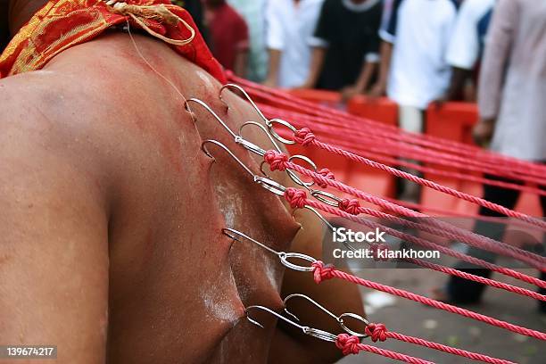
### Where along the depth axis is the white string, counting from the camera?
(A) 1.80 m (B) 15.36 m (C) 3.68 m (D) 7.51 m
(A) 1.80 m

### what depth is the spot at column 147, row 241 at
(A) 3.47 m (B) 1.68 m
(B) 1.68 m

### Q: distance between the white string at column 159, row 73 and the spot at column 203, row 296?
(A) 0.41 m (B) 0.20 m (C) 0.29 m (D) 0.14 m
(C) 0.29 m

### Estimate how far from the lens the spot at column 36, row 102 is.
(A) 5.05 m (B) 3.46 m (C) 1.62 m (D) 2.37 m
(C) 1.62 m

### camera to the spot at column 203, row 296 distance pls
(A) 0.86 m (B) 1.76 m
(B) 1.76 m

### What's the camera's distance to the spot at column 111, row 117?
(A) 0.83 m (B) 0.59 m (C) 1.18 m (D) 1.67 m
(D) 1.67 m

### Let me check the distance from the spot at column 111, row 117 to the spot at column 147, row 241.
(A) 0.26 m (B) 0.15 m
(B) 0.15 m

